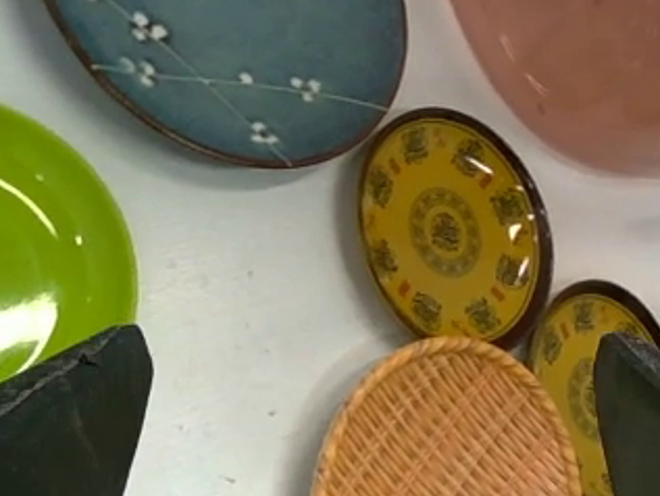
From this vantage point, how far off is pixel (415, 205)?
about 18.8 in
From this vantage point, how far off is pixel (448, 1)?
about 21.3 in
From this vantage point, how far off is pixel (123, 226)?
about 14.4 in
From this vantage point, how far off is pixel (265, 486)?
about 15.3 in
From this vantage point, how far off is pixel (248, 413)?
about 15.5 in
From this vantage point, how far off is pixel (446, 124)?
about 19.5 in
